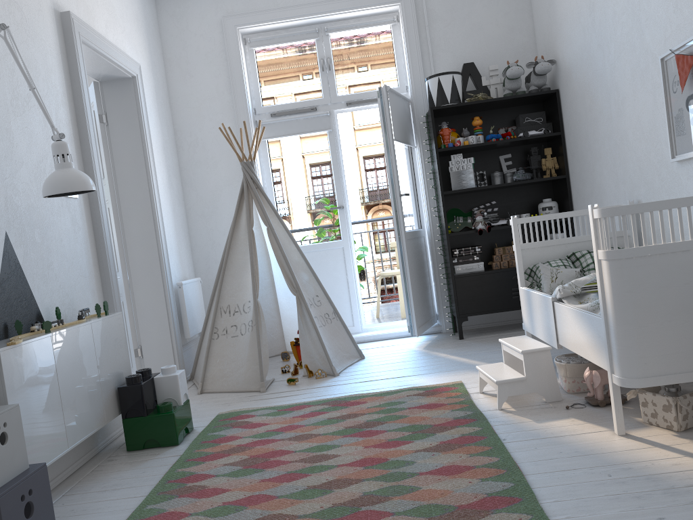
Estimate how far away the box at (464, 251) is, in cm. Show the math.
Edge pixels: (451, 253), (481, 249)
True size ≈ 22.4 cm
Apparent size = sqrt((481 - 451)^2 + (253 - 249)^2) = 30 px
Focal length ≈ 600 px
Depth = focal length * true size / apparent size = 600 * 22.4 / 30 = 448.0 cm
